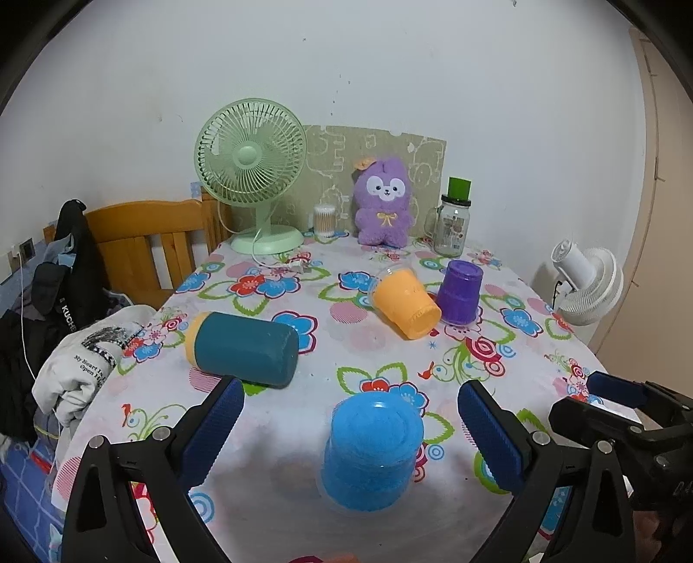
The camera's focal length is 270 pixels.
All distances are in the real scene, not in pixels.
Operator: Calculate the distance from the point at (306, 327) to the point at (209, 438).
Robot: 0.267 meters
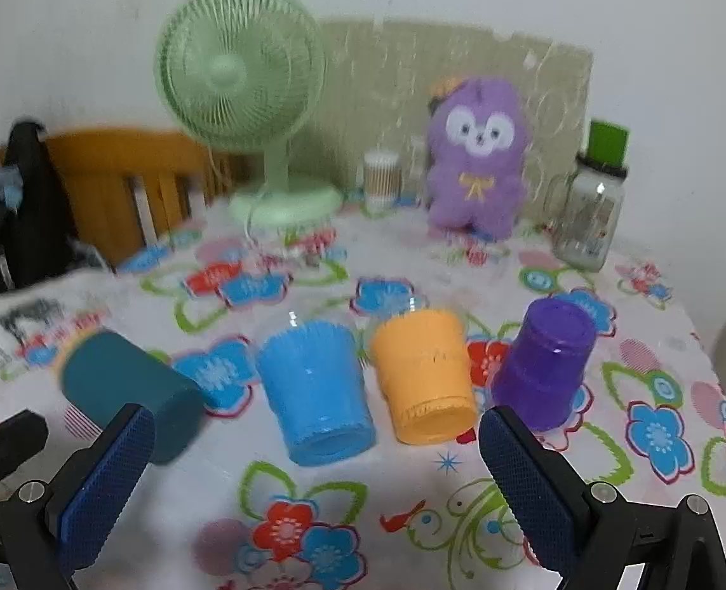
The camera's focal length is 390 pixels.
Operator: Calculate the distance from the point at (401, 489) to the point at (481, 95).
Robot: 0.492 meters
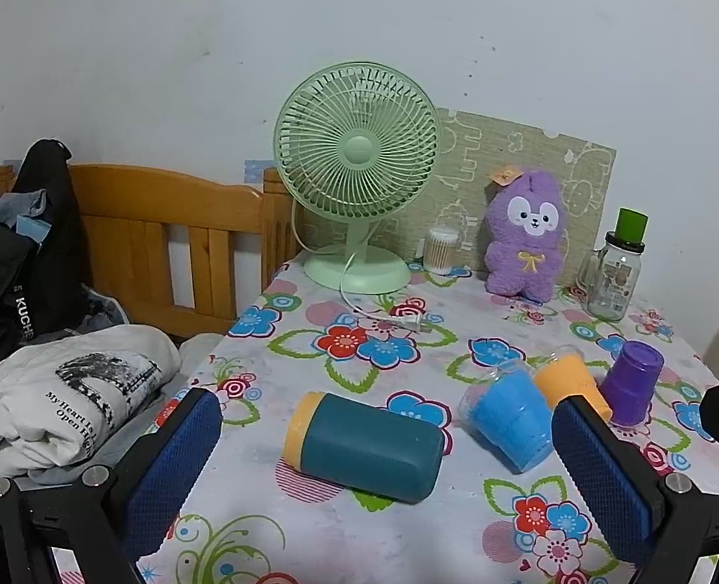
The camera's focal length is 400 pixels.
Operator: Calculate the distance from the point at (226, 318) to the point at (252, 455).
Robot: 0.564 meters
